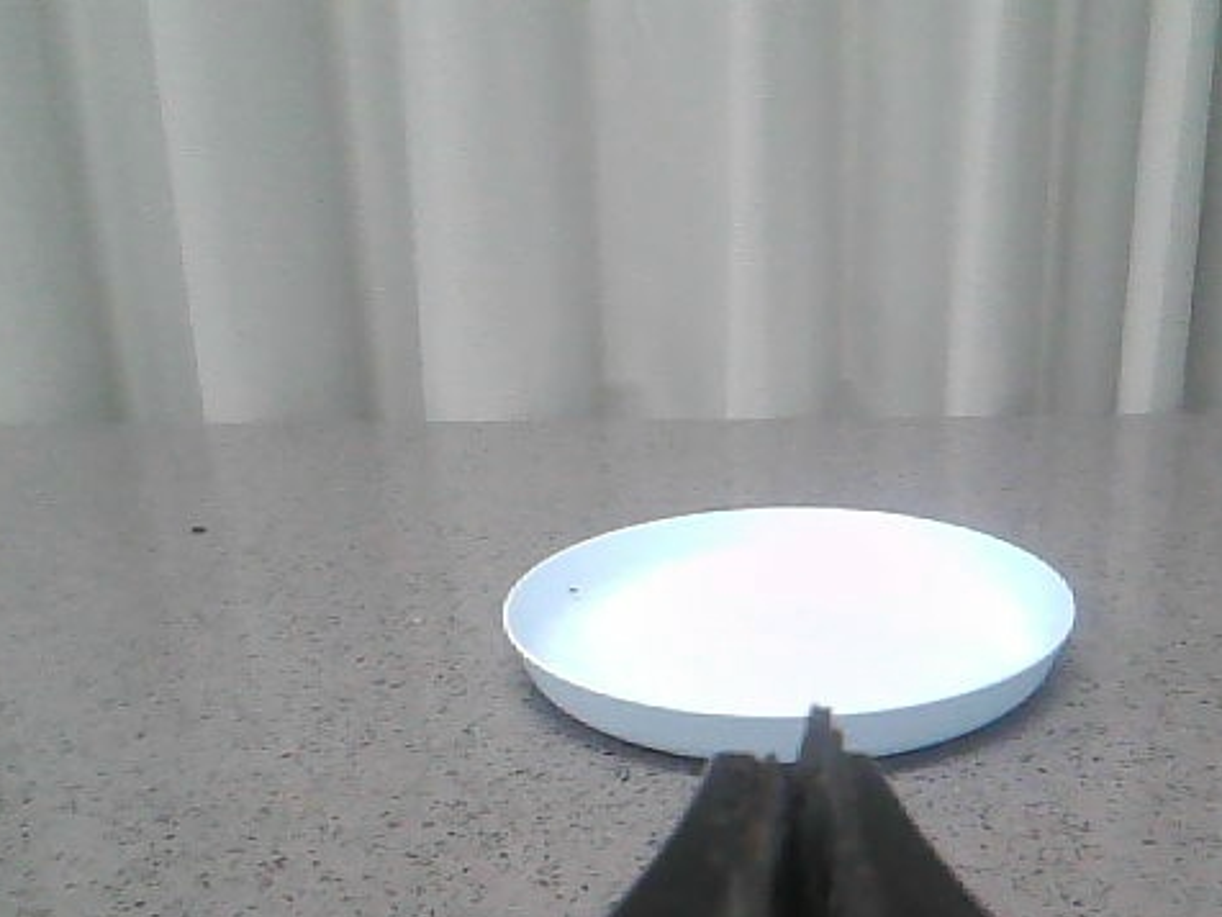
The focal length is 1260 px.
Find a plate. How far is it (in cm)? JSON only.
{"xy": [791, 622], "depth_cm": 44.4}
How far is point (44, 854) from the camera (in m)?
0.306
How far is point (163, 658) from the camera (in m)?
0.419
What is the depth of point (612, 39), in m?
0.703
